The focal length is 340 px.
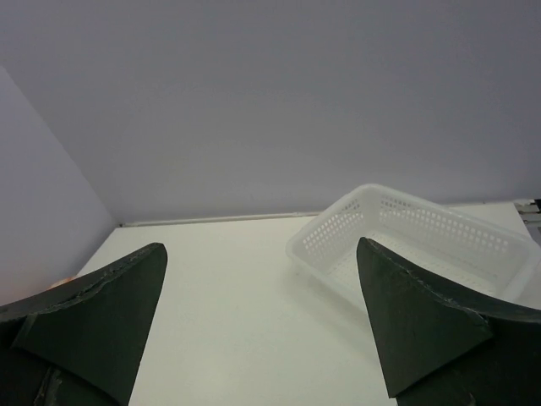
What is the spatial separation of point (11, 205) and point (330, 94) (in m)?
0.79

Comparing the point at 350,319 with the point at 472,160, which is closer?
the point at 350,319

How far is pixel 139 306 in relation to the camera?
0.393ft

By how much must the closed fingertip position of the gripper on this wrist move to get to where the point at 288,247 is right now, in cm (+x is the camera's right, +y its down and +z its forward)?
(3.6, 5.8, 47.2)

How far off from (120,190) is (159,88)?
398 millimetres

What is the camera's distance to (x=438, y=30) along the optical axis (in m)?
0.53

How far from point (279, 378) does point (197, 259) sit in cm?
38.7

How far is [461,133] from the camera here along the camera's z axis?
631 millimetres

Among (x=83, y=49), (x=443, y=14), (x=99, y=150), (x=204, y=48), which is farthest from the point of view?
(x=99, y=150)

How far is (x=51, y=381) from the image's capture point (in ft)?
0.24

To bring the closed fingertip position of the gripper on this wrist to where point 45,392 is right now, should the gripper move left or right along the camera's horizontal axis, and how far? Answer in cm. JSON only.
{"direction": "left", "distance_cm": 4.4}

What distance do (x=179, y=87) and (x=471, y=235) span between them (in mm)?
650

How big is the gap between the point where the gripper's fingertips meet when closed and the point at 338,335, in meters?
0.49

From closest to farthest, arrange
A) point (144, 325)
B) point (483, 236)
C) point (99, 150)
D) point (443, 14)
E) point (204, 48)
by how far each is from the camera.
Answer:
point (144, 325), point (443, 14), point (483, 236), point (204, 48), point (99, 150)

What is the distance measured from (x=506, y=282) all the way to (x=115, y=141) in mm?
916

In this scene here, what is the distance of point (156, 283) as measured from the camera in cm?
13.8

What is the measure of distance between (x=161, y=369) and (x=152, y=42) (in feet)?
2.09

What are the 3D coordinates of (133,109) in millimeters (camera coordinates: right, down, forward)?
(-329, -229, 792)

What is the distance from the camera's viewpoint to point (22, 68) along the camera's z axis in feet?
2.62

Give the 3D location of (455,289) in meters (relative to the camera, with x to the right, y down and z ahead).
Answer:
(0.049, 0.023, 0.089)

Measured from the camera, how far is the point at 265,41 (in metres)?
0.61

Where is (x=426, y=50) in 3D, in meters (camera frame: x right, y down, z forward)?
(0.259, -0.261, 0.556)

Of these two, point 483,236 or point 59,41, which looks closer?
point 483,236

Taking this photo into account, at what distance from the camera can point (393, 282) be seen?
107 mm

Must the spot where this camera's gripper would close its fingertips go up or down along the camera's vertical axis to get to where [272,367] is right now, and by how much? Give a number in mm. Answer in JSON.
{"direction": "down", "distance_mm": 255}

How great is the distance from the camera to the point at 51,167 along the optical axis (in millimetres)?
903
